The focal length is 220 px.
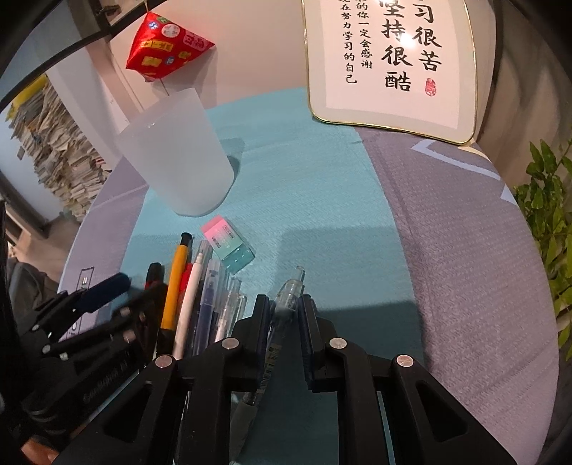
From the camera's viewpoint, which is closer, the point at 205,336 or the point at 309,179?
the point at 205,336

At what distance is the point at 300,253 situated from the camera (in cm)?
14.6

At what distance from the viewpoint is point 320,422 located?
8.9 centimetres

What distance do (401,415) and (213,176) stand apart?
0.19 metres

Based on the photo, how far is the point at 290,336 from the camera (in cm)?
12.0

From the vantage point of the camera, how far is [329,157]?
7.41 inches

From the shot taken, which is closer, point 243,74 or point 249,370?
point 249,370

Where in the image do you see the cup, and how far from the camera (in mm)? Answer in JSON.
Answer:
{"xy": [175, 153], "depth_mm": 131}

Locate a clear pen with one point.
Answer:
(290, 286)

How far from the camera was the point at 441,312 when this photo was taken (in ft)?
0.34

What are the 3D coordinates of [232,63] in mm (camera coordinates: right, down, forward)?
(-127, -447, 396)

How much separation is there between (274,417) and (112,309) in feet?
0.56

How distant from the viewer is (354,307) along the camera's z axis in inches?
4.73

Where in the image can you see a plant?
(547,200)

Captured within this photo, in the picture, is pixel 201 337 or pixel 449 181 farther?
pixel 449 181

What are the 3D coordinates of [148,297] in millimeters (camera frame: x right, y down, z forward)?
(-94, 36, 128)

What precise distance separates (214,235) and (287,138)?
134mm

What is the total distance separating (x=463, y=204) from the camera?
134 millimetres

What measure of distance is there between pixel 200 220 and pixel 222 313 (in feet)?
0.30

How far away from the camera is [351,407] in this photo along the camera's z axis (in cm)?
4.8
